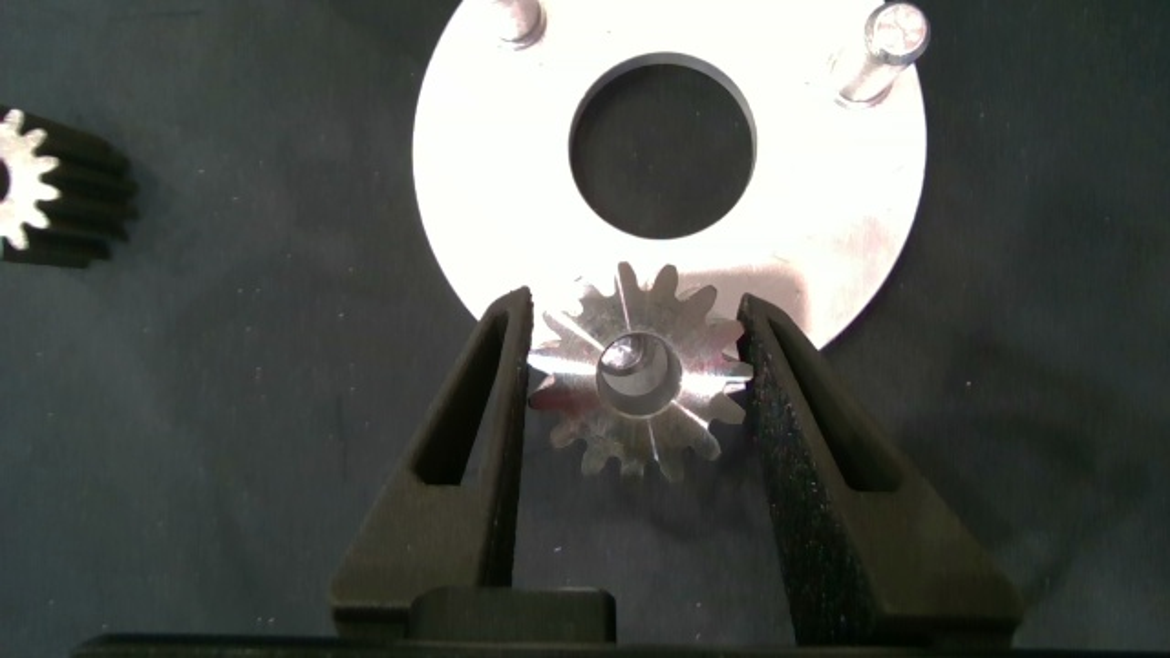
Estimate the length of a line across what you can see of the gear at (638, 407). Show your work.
Real span ≈ 3.5 cm
Opposite edges: (636, 474), (643, 290)
Span in pixels = √((643 − 636)² + (474 − 290)²) = 184 px
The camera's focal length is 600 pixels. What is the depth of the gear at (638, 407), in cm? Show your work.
Distance from the camera = focal length × real span / span in pixels = 600 × 3.5 / 184 = 11.4 cm
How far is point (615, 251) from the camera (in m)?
0.160
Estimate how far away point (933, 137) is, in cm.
16.0
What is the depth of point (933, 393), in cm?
16.2
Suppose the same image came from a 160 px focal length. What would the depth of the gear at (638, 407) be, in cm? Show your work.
Distance from the camera = focal length × real span / span in pixels = 160 × 3.5 / 184 = 3.0 cm
